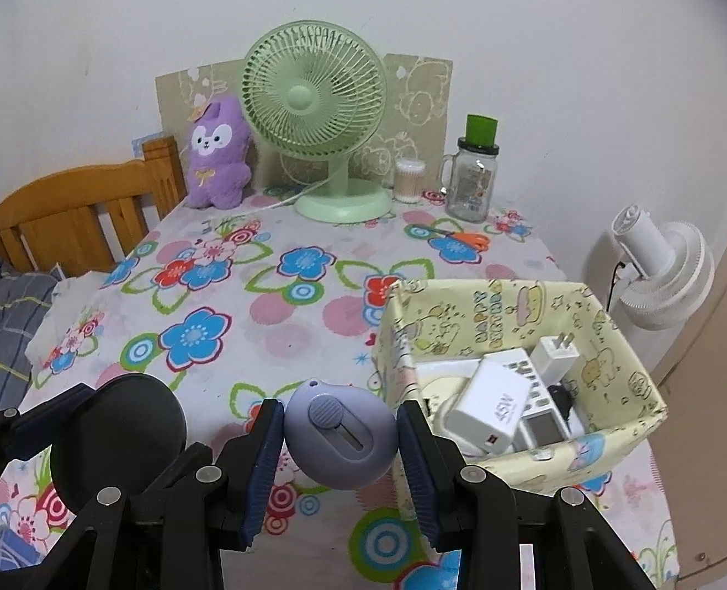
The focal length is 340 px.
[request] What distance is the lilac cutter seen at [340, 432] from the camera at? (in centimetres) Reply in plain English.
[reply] Relative to the camera, the lilac cutter seen at [340, 432] sits at a depth of 11.0 cm.
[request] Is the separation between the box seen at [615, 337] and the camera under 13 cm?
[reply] no
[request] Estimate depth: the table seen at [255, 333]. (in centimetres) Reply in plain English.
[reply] The depth of the table seen at [255, 333] is 34.4 cm.
